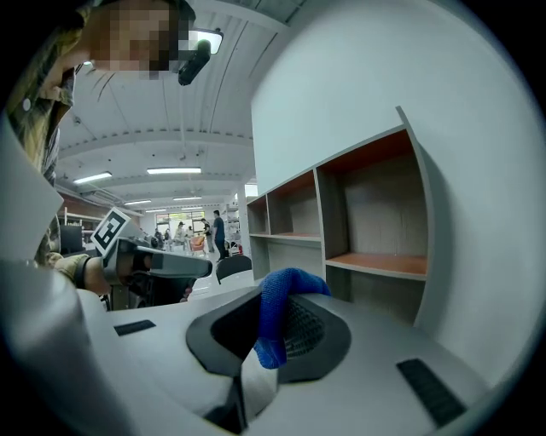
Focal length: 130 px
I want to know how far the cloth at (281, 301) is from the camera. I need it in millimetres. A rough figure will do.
About 86 mm.
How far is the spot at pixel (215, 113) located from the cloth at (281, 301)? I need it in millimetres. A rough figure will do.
About 2535 mm.
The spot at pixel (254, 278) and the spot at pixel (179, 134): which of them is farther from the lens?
The spot at pixel (179, 134).
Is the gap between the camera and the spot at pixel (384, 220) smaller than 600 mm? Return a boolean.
True
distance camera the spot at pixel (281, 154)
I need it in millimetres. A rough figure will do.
About 731 mm.
